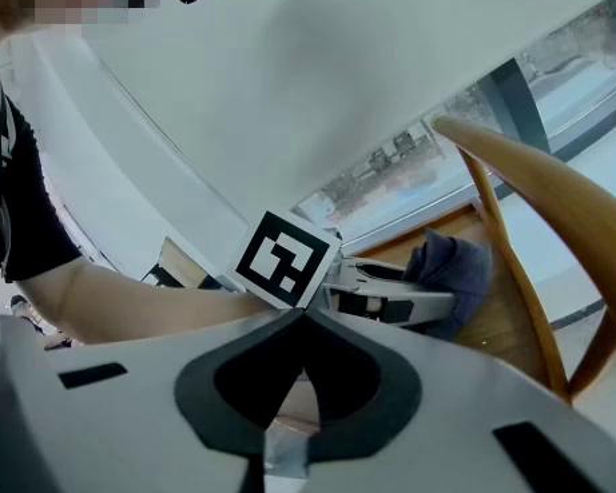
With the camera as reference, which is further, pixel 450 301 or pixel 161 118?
pixel 161 118

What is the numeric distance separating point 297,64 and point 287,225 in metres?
0.438

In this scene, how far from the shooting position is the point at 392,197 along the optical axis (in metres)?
0.733

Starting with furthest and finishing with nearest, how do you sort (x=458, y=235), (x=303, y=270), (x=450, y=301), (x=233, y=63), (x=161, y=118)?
1. (x=161, y=118)
2. (x=233, y=63)
3. (x=458, y=235)
4. (x=450, y=301)
5. (x=303, y=270)

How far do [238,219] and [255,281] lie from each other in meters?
0.703

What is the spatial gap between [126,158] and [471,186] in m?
1.181

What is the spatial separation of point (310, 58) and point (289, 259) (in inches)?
17.82

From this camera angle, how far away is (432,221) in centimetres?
28.6

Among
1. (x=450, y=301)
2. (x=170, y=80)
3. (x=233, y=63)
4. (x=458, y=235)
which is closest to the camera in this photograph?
(x=450, y=301)

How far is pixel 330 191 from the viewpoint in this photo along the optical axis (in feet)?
2.695

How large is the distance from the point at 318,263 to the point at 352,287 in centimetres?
3.1

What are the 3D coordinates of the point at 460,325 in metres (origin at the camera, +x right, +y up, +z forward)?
(0.142, -0.079, 0.163)

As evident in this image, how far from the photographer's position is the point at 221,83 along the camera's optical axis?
0.419 meters

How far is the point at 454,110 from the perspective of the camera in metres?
0.428

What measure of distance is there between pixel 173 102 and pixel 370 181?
0.783 m

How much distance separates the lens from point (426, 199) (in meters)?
0.657

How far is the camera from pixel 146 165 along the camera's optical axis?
0.569 metres

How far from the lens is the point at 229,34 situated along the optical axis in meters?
0.314

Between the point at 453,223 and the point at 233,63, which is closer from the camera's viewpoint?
the point at 453,223

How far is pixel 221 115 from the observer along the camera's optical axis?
491 millimetres

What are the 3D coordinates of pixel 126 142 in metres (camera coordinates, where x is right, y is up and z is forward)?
(-0.676, 0.354, 0.523)

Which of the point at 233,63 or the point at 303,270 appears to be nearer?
the point at 303,270

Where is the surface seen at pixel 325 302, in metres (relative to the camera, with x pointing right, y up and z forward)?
(0.012, -0.040, 0.144)
